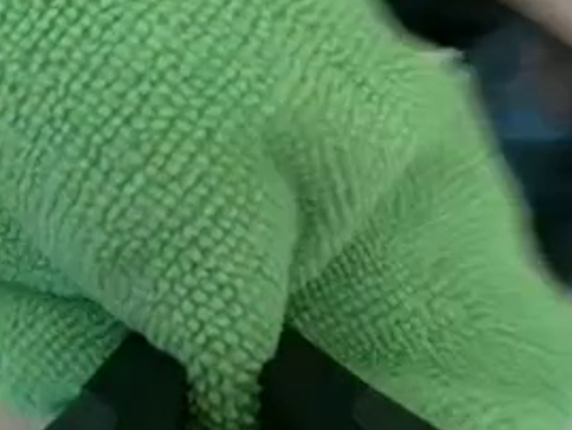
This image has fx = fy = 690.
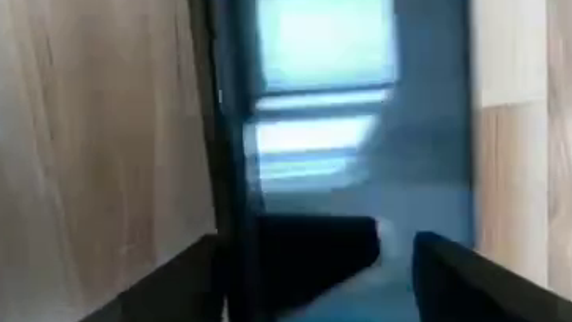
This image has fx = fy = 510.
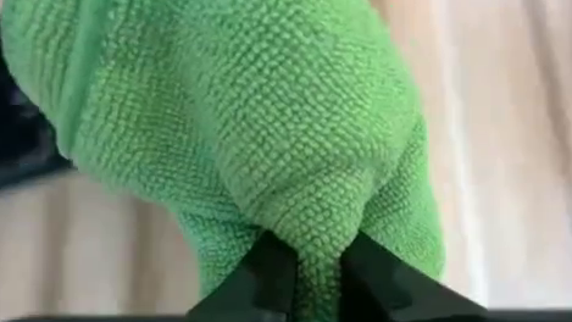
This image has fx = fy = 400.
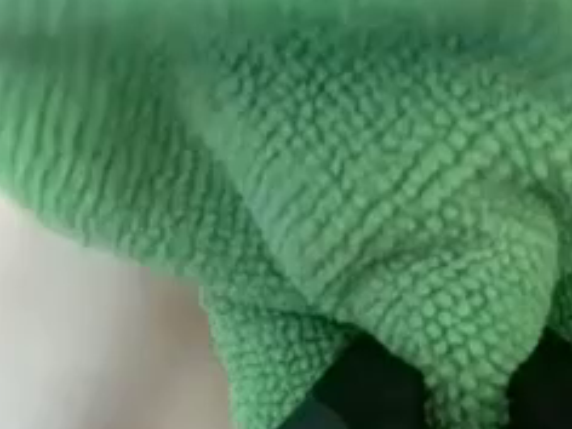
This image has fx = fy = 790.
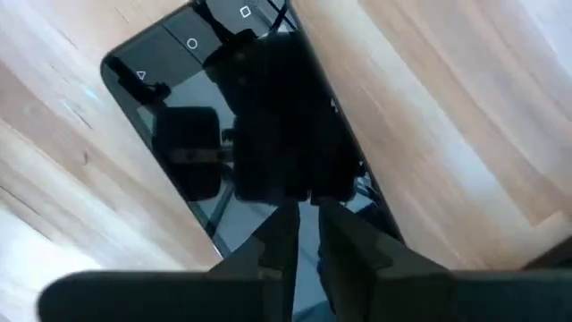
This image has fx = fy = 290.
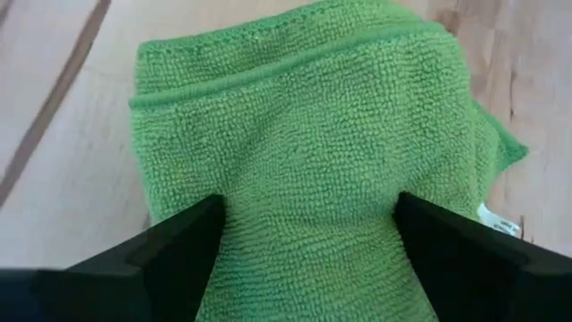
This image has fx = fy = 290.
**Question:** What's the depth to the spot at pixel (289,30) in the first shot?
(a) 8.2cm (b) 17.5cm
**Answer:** (a) 8.2cm

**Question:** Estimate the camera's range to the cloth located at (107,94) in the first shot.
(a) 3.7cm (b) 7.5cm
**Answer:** (b) 7.5cm

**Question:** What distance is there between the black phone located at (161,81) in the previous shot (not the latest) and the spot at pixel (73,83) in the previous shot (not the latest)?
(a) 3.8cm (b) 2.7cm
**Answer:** (a) 3.8cm

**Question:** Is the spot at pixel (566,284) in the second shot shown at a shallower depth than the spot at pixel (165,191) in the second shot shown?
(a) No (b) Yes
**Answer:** (a) No

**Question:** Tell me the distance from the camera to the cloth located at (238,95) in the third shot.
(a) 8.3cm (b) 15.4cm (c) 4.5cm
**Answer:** (a) 8.3cm

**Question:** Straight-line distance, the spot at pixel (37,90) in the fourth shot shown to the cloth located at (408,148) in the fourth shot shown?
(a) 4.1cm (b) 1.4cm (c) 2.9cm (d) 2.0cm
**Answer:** (a) 4.1cm

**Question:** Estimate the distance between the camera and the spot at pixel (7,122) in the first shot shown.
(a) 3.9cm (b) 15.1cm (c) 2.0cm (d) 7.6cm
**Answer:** (d) 7.6cm

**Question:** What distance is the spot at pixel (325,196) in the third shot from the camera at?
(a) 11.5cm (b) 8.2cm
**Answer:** (b) 8.2cm

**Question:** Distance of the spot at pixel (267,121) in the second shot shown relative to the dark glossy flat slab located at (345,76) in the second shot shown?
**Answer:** 2.0cm

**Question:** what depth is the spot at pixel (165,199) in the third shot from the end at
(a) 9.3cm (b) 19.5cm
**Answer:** (a) 9.3cm

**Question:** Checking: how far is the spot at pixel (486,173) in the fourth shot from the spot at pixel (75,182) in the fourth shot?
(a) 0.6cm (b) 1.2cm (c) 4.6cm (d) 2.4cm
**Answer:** (c) 4.6cm

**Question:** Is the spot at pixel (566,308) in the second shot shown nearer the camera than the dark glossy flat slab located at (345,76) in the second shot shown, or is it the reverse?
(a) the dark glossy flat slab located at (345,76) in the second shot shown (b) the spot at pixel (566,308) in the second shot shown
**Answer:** (b) the spot at pixel (566,308) in the second shot shown

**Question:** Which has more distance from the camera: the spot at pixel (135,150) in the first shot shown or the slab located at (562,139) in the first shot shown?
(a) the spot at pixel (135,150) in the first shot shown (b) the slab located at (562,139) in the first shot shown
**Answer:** (b) the slab located at (562,139) in the first shot shown

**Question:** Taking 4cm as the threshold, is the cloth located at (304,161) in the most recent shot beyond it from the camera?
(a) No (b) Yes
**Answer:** (b) Yes

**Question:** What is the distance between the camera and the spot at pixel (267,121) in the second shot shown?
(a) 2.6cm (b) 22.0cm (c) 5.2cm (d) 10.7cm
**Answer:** (d) 10.7cm

